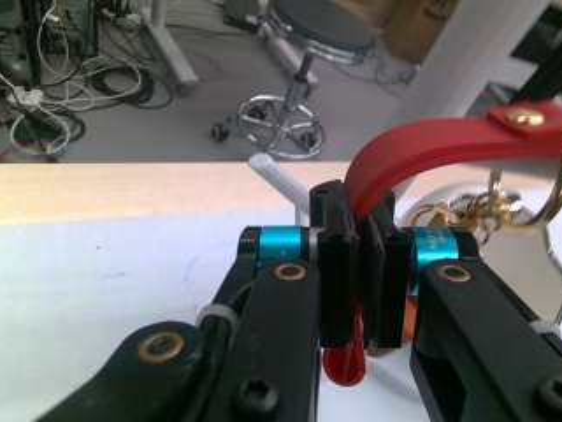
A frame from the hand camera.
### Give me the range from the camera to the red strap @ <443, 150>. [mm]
About 87 millimetres

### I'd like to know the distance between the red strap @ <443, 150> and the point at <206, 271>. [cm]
About 22.7 centimetres

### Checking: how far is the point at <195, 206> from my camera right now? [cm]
About 32.4 centimetres

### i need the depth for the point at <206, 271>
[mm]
About 286 millimetres

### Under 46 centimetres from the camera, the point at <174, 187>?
Yep

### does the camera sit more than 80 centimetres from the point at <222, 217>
Nope

